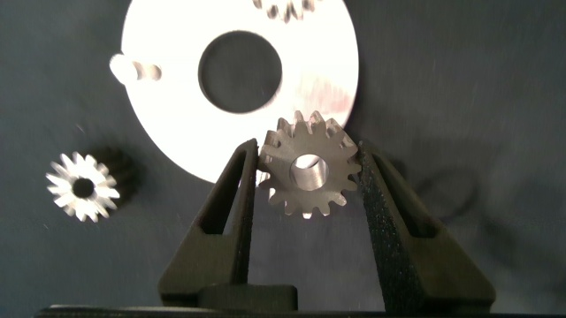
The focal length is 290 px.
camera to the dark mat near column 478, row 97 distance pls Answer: 0.175 m.
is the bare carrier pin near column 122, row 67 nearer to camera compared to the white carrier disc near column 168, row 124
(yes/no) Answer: Yes.
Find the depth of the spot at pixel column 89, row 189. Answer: 0.172 m.
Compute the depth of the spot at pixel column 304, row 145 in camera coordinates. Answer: 0.110 m.
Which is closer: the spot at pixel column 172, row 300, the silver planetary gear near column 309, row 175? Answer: The spot at pixel column 172, row 300.
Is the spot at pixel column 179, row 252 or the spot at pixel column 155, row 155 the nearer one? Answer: The spot at pixel column 179, row 252.
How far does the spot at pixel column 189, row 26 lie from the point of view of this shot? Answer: 0.164 m.
